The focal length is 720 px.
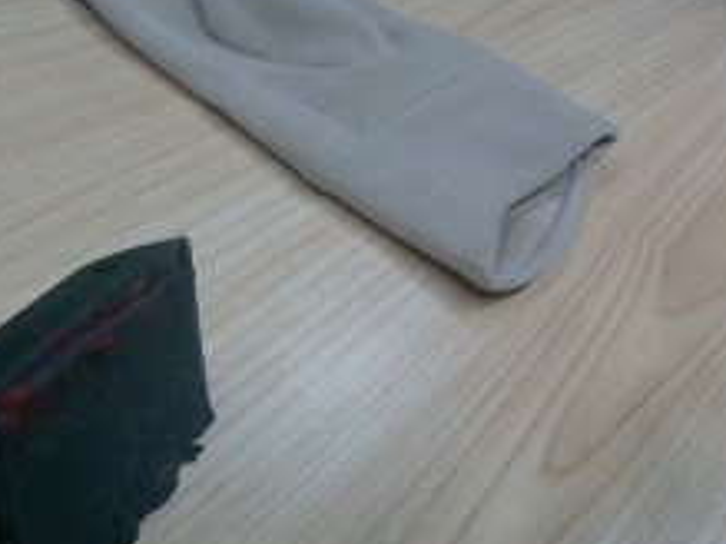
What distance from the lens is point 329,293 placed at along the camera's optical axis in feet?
0.56

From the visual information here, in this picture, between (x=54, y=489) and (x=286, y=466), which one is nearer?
(x=54, y=489)

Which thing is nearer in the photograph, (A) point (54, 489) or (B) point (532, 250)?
(A) point (54, 489)

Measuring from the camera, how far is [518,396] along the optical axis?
0.500 ft

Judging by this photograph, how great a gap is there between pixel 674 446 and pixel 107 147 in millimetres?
160

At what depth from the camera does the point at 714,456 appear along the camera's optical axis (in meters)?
0.14

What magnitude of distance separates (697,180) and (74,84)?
190mm

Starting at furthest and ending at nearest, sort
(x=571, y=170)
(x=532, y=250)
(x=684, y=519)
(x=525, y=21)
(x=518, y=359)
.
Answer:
(x=525, y=21) > (x=571, y=170) > (x=532, y=250) > (x=518, y=359) > (x=684, y=519)

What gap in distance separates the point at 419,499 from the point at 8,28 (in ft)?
0.65

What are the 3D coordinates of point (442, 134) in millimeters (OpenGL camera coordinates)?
(24, 41, -211)

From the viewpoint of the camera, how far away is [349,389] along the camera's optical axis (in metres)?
0.15

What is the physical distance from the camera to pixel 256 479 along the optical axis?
137 millimetres

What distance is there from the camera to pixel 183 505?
0.13 m

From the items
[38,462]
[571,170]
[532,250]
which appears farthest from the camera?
[571,170]

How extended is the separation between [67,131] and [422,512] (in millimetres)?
141

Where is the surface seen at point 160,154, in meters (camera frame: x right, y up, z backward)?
(-0.053, 0.032, -0.201)

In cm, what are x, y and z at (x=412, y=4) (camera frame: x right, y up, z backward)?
(2.0, 10.5, -28.0)

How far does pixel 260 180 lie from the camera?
197 millimetres

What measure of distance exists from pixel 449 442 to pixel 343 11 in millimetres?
148

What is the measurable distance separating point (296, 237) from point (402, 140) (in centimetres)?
4.7

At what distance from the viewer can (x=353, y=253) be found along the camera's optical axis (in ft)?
0.59

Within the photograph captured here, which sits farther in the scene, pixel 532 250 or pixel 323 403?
pixel 532 250

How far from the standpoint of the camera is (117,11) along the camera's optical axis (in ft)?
0.80
